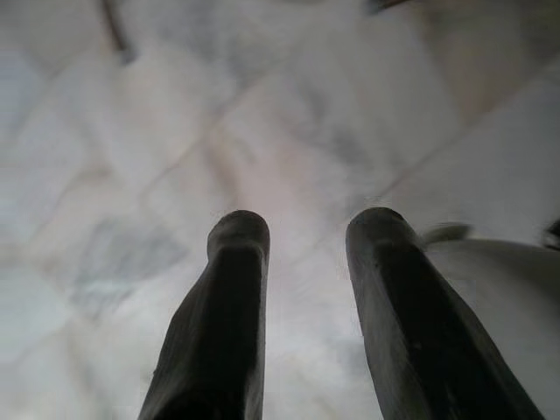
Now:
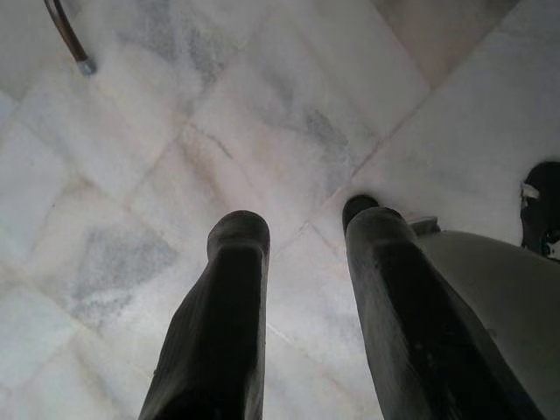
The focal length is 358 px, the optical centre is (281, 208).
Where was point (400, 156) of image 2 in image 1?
[424, 188]
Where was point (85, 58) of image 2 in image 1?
[124, 48]
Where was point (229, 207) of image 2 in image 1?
hidden
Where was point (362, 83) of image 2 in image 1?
[396, 111]
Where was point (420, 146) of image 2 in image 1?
[445, 181]
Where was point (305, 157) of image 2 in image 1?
[329, 177]
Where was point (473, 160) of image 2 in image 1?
[497, 203]
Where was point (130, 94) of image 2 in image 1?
[163, 89]
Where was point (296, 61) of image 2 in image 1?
[332, 80]
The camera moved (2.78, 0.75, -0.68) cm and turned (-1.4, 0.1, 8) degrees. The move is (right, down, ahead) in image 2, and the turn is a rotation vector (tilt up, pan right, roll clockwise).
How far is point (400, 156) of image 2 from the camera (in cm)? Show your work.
In image 1: (424, 188)
Lens distortion: small
Without the rotation = (424, 188) rotated by (1.4, -0.1, -8) degrees = (419, 160)
Disparity in x = 419 - 400 = 19 px
Pixels from centre = 419 - 281 = 138 px
Depth = (focal length · move right - pixels from centre · move ahead) / disparity = (358 · 2.78 - 138 · (-0.68)) / 19 = (995.24 - (-93.84)) / 19 = 1089.08 / 19 = 57.3 cm
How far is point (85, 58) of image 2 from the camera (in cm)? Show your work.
In image 1: (124, 48)
Lens distortion: small
Without the rotation = (124, 48) rotated by (1.4, -0.1, -8) degrees = (100, 61)
Disparity in x = 100 - 85 = 15 px
Pixels from centre = 100 - 281 = -181 px
Depth = (focal length · move right - pixels from centre · move ahead) / disparity = (358 · 2.78 - (-181) · (-0.68)) / 15 = (995.24 - 123.08) / 15 = 872.16 / 15 = 58.1 cm
